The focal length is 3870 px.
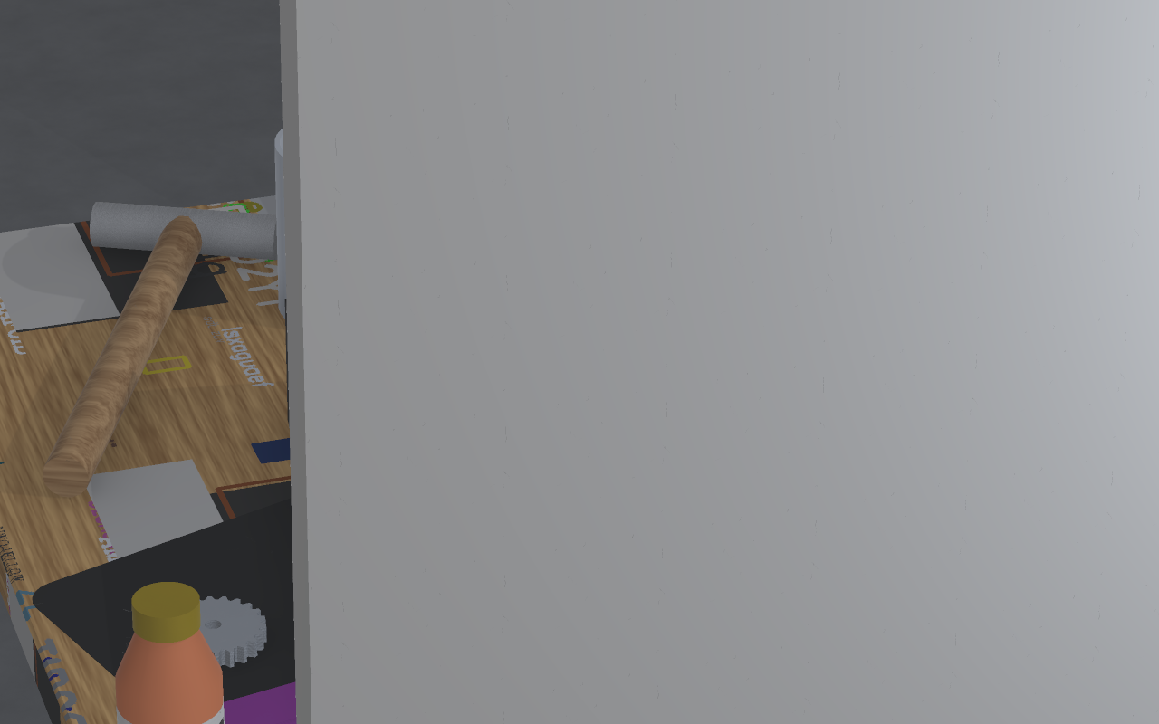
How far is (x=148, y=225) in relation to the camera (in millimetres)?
2273

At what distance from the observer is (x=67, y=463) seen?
202.8cm

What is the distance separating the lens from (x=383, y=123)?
1.19m

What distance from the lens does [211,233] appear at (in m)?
2.27

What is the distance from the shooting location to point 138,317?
2.16 m

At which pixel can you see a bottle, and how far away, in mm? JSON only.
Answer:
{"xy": [168, 662], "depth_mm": 1703}

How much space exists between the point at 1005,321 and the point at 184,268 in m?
1.00

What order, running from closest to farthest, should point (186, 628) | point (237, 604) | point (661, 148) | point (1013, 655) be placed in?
point (661, 148)
point (1013, 655)
point (186, 628)
point (237, 604)

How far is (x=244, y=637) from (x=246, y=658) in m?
0.01

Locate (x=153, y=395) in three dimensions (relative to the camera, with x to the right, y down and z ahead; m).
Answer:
(-0.235, 0.019, 2.136)

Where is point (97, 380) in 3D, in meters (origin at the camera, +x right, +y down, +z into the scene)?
(-0.261, 0.010, 2.098)

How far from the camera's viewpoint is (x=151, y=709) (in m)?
1.71

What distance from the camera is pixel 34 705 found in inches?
126.67

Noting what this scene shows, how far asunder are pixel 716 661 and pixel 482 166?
8.59 inches

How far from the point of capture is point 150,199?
13.277 feet

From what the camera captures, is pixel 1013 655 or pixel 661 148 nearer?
pixel 661 148

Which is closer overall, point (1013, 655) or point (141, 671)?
point (1013, 655)

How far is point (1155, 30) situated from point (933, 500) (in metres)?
0.18
